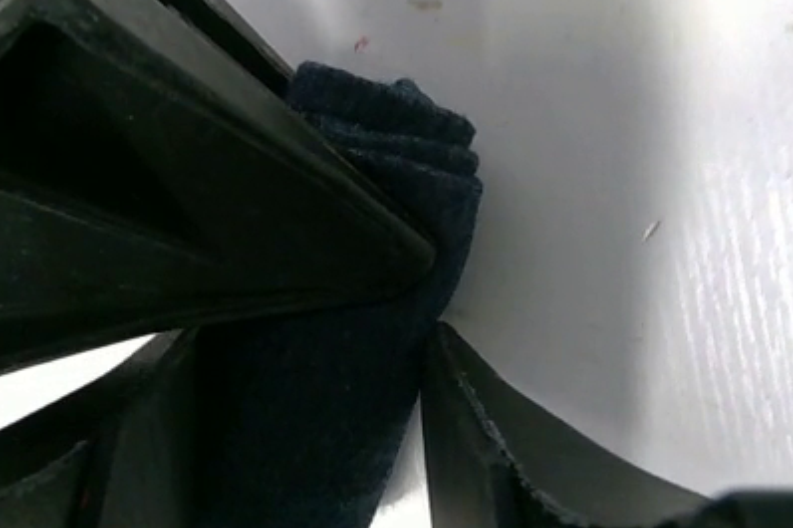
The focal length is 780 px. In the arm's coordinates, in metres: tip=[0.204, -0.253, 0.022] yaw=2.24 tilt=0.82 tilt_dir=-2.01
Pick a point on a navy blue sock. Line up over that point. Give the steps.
Navy blue sock: pixel (307, 395)
Spot straight below the gripper: (320, 334)
Gap right in the picture ≈ 0.008 m
Gap up in the picture ≈ -0.004 m
Picture right, in the arm's axes = (cos(yaw), sin(yaw)) = (cos(2.24), sin(2.24)) = (-0.620, 0.784)
Picture up, in the arm's axes = (-sin(yaw), cos(yaw)) = (-0.784, -0.620)
Move = gap right * picture right + gap up * picture up = 0.008 * (-0.620, 0.784) + (-0.004) * (-0.784, -0.620) = (-0.002, 0.009) m
Goal = tip + move = (0.204, -0.253) + (-0.002, 0.009) = (0.202, -0.244) m
Distance to move = sqrt((-0.002)^2 + 0.009^2) = 0.009 m
Lined up before moving (within 0.02 m)? 0.009 < 0.02, so yes
